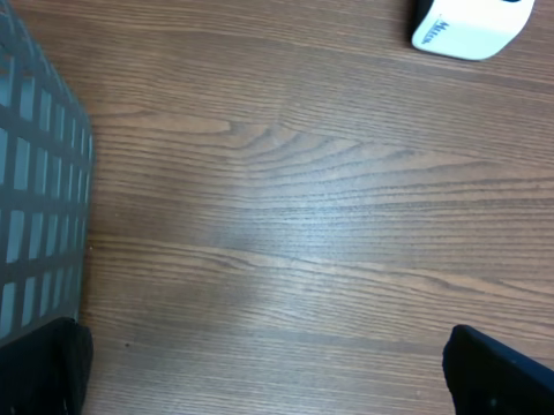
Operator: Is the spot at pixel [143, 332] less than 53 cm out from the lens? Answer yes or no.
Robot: Yes.
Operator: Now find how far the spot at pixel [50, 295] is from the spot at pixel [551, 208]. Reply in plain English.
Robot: 46.6 cm or so.
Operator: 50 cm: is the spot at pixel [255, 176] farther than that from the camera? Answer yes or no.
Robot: No.
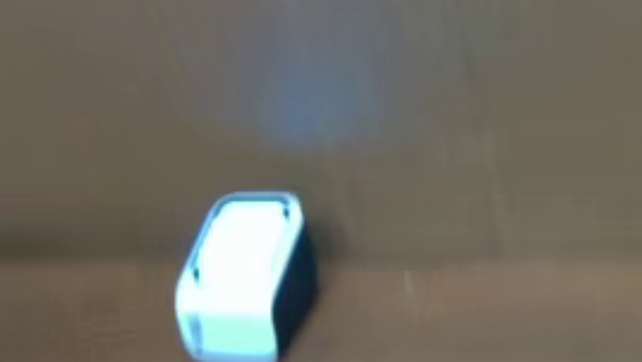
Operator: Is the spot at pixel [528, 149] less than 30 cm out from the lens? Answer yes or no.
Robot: No.
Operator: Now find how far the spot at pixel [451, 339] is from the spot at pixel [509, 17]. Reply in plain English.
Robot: 25.1 cm or so.
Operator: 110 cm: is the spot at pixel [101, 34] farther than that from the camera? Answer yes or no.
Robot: No.
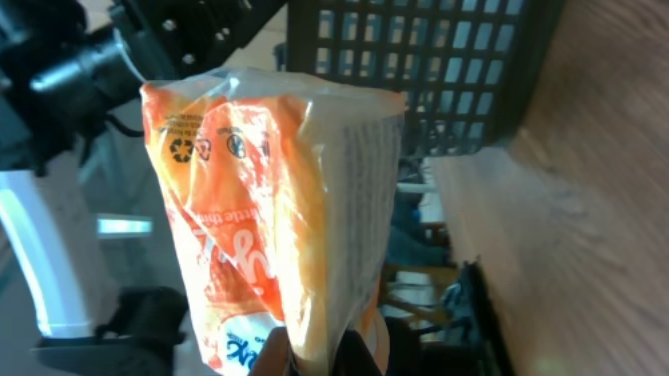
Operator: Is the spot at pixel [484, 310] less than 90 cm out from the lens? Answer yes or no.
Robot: Yes.
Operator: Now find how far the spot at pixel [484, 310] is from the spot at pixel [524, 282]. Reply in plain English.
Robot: 9.4 cm or so.
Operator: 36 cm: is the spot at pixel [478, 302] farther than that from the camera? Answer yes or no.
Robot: Yes.
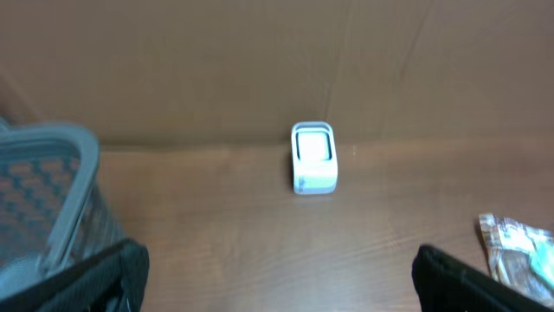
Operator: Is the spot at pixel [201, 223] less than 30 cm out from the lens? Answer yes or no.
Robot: No.
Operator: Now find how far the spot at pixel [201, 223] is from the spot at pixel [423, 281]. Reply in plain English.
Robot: 51.2 cm or so.
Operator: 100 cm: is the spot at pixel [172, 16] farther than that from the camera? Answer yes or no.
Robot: No.
